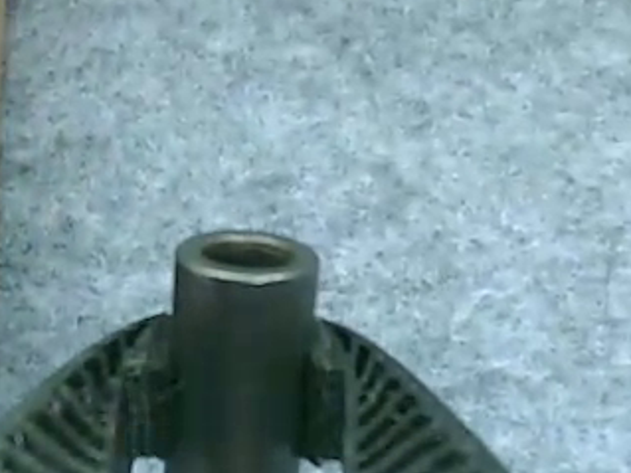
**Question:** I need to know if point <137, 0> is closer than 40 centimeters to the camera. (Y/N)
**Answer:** Y

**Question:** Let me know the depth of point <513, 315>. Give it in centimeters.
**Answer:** It's about 17.1 centimeters away.

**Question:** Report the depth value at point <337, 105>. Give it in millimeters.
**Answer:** Looks like 185 millimeters.

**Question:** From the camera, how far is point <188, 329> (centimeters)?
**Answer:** It's roughly 11.3 centimeters from the lens.

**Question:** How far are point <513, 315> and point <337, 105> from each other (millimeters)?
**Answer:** approx 55 millimeters

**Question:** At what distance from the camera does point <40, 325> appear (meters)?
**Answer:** Estimated at 0.184 meters.

